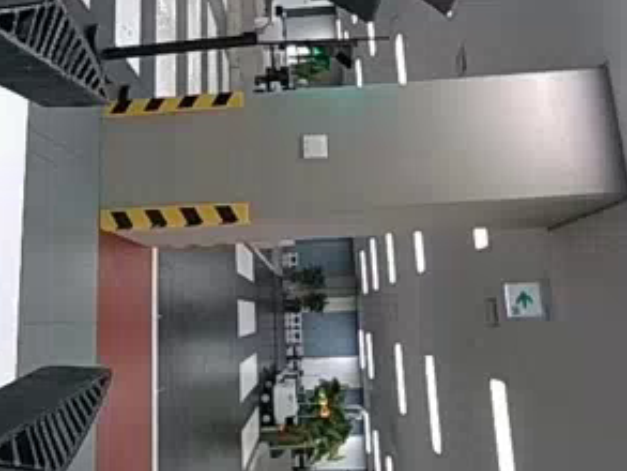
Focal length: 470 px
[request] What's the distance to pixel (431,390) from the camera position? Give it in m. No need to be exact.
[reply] 6.5 meters
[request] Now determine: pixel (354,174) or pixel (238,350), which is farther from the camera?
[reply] Pixel (238,350)
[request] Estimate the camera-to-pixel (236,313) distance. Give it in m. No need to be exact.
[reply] 6.8 meters
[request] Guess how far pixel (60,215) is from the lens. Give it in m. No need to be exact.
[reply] 2.0 meters
